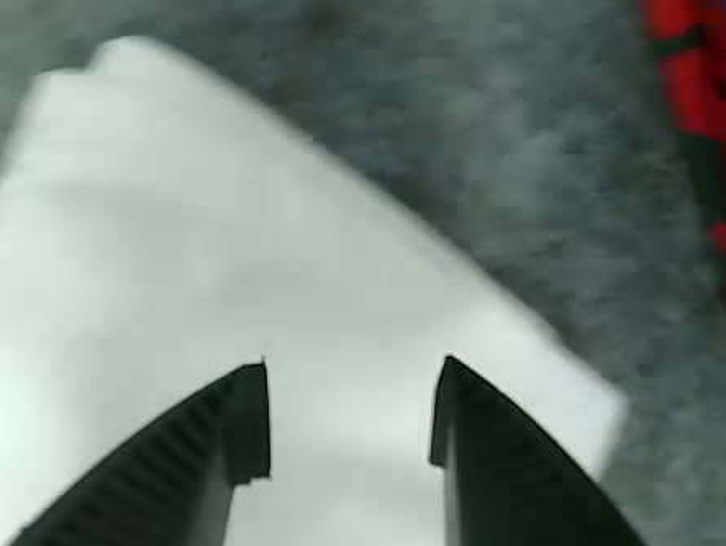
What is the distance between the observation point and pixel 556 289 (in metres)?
0.164

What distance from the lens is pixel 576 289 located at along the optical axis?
0.165 metres

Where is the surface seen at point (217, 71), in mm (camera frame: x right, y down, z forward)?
(-31, -43, 154)

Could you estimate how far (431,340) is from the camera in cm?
16.2

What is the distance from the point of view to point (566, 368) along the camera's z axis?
0.165 metres

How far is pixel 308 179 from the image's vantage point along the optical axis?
15.7 centimetres

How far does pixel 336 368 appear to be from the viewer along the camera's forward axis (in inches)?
6.29

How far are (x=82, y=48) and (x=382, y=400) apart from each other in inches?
3.87

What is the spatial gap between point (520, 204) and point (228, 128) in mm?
65

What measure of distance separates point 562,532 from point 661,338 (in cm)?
9.1

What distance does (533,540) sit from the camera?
0.087 m

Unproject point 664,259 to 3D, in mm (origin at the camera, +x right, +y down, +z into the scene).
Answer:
(65, -3, 167)

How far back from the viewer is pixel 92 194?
15.2 centimetres

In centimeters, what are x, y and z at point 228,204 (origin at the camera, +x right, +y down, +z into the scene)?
(-2.9, -1.5, 15.6)

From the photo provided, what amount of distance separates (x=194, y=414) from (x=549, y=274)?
0.281 feet

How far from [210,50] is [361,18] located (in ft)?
0.107

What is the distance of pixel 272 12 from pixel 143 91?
32 mm

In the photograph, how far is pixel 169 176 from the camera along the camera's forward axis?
0.154 meters
